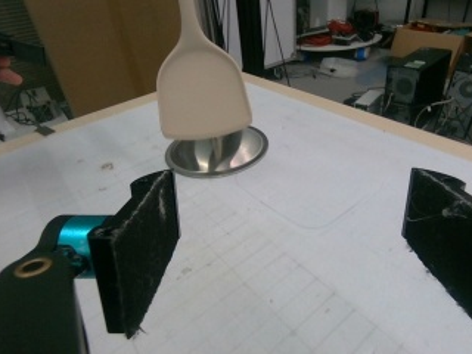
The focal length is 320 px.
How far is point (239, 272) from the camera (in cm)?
28.4
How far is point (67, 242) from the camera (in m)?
0.072
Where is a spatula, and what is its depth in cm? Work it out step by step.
Pixel: (204, 111)
Opposite edges: (158, 76), (234, 61)
Size in pixels = √((234 − 158)² + (76 − 61)²) = 77 px
Physical size ≈ 8.4 cm
Depth = focal length × physical size ÷ size in pixels = 320 × 8.4 ÷ 77 = 34.9 cm
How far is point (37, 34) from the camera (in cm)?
160.3
